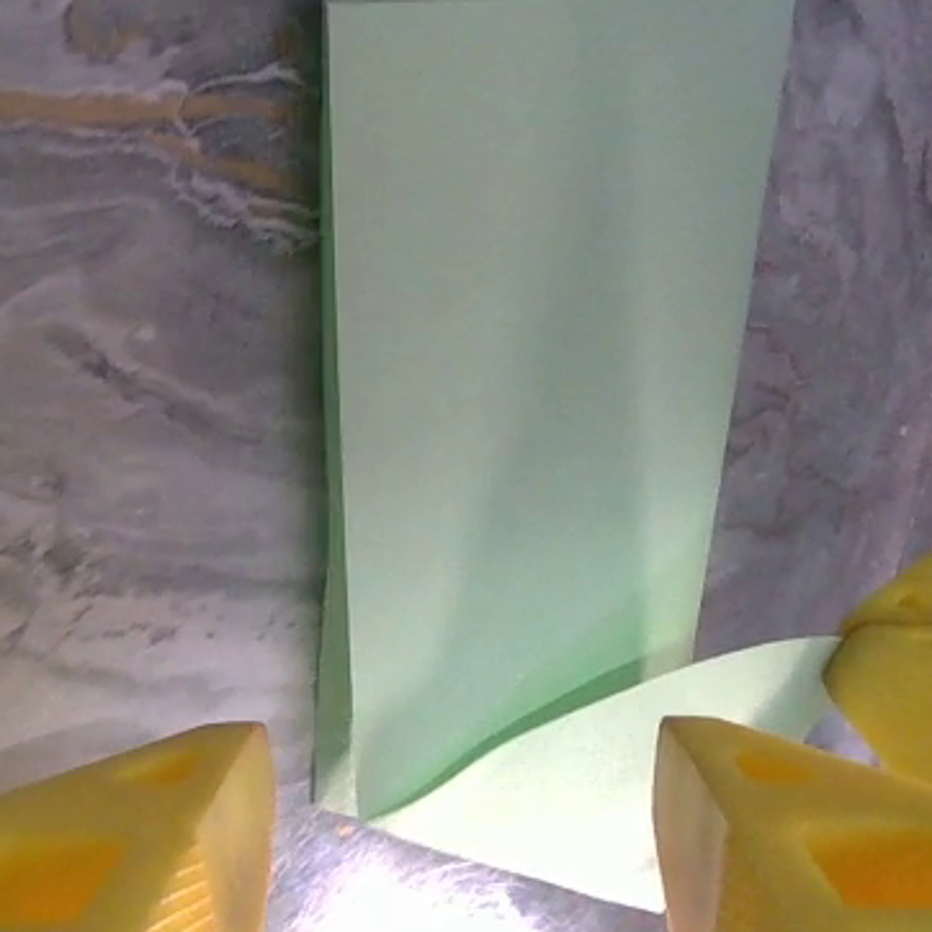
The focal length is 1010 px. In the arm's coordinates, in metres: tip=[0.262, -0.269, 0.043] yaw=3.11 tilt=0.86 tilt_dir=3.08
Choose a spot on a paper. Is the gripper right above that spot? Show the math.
Paper: at (536, 369)
Where the gripper would land: (246, 632)
Offset right in the image ~ 0.044 m
Offset up in the image ~ 0.018 m
Image right, in the arm's axes = (cos(yaw), sin(yaw)) = (cos(3.11), sin(3.11)) = (-1.000, 0.032)
Image up, in the arm's axes = (-sin(yaw), cos(yaw)) = (-0.032, -1.000)
Move = offset right * image right + offset up * image up = 0.044 * (-1.000, 0.032) + 0.018 * (-0.032, -1.000) = (-0.045, -0.017) m
Target = tip + move = (0.262, -0.269) + (-0.045, -0.017) = (0.217, -0.286) m
Length of the move = sqrt((-0.045)**2 + (-0.017)**2) = 0.048 m
Lined up (within 0.02 m)? 0.048 >= 0.02, so no
